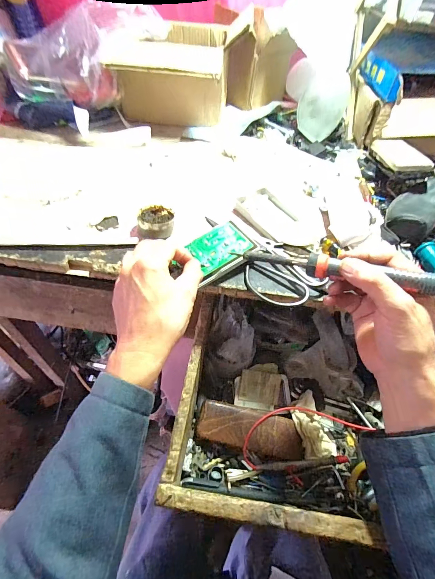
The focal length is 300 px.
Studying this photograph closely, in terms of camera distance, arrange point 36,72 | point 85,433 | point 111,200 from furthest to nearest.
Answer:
point 36,72, point 111,200, point 85,433

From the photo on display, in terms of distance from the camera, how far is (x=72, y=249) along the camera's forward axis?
16.22 inches

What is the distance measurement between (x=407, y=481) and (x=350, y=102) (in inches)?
27.44

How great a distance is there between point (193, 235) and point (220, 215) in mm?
59

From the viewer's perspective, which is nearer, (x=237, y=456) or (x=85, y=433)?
(x=85, y=433)

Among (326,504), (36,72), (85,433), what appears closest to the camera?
(85,433)

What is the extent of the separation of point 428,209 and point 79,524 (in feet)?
1.778

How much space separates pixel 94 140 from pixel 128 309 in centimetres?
46.3

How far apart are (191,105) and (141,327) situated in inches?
20.96

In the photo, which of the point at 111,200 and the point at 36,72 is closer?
the point at 111,200

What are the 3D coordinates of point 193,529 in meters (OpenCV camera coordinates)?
(-0.038, 0.378, 0.472)

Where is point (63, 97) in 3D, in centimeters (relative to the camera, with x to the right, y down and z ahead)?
(-29.6, -37.0, 57.7)

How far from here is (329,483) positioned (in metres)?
0.412

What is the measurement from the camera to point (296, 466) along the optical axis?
0.415m

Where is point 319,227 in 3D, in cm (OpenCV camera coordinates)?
(15.6, -9.5, 45.6)

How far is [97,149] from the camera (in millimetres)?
581

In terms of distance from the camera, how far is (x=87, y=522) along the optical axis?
22.7cm

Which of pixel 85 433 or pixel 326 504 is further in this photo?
pixel 326 504

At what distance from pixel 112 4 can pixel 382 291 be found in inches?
26.82

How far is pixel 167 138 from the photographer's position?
0.612m

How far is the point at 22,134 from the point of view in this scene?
60.5cm

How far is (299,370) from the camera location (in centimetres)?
48.3

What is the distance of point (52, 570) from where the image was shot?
0.694 feet
